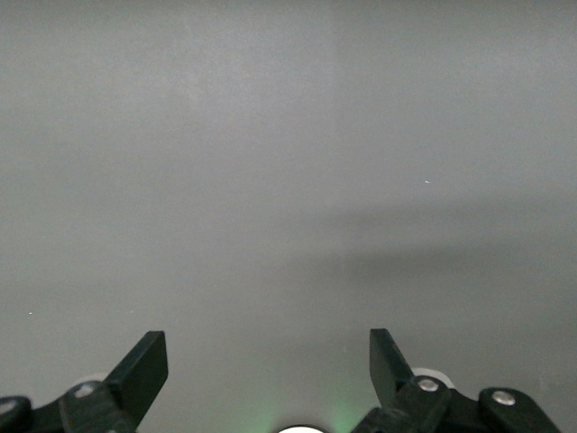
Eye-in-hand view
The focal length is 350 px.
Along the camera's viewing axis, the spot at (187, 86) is 52.4 centimetres out.
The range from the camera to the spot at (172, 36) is 50.7 centimetres.
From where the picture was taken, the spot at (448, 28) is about 49.6 centimetres away.
